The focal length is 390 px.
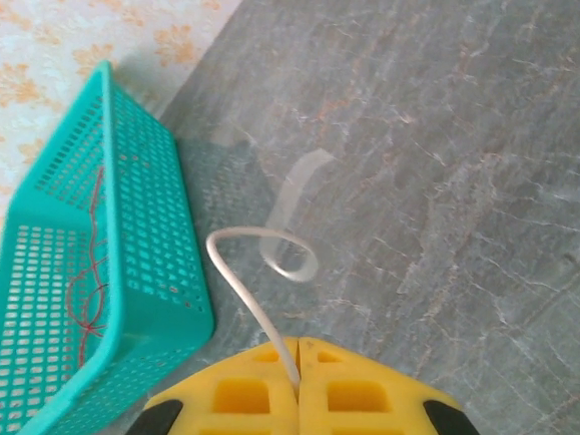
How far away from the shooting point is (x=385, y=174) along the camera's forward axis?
26.2cm

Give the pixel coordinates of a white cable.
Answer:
[244, 297]

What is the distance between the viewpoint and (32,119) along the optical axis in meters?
0.483

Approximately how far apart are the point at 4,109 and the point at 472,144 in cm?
51.1

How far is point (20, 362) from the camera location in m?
0.404

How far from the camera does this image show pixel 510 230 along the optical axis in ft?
0.654

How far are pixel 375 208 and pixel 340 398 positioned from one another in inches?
7.81

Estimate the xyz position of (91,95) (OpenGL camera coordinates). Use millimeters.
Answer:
(-228, 140, -451)

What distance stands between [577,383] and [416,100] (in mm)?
184

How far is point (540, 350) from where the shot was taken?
6.92 inches

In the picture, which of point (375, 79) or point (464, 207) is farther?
point (375, 79)

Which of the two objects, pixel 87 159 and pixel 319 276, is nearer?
pixel 319 276

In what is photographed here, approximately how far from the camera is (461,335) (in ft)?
0.658

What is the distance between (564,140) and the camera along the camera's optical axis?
0.193m

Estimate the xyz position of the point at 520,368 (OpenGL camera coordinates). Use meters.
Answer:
(0.107, -0.070, -0.179)

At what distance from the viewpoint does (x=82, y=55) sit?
459 mm

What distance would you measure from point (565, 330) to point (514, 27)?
0.176m

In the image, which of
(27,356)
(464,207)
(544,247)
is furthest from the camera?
(27,356)
